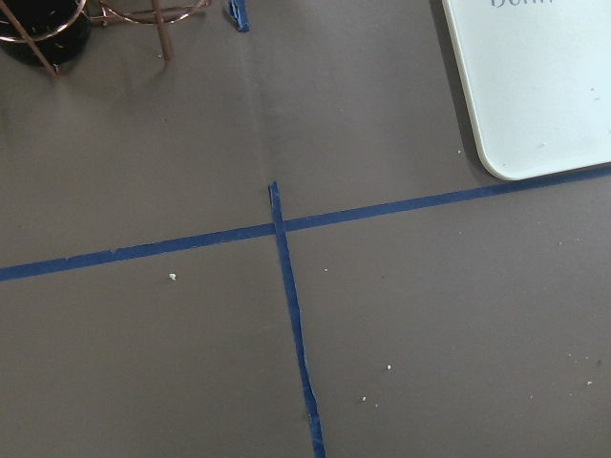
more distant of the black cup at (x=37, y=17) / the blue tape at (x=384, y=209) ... the blue tape
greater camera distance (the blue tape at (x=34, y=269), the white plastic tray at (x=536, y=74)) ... the white plastic tray
